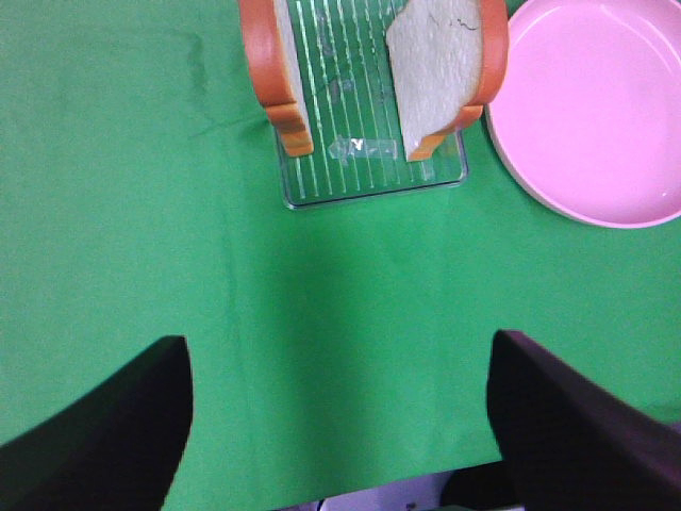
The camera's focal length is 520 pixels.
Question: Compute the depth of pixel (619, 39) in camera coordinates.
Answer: 17.7 inches.

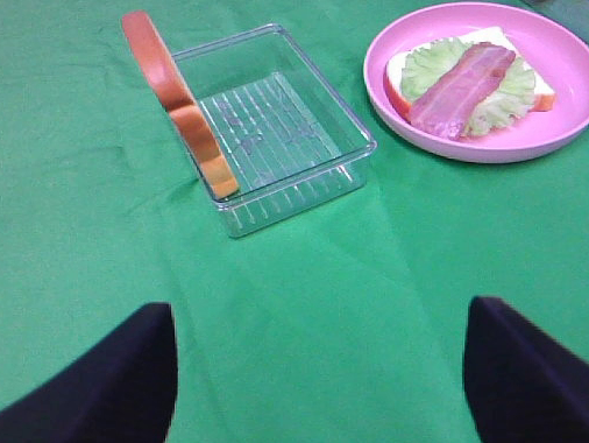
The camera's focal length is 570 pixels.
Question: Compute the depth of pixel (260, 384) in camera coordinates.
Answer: 14.8 inches.

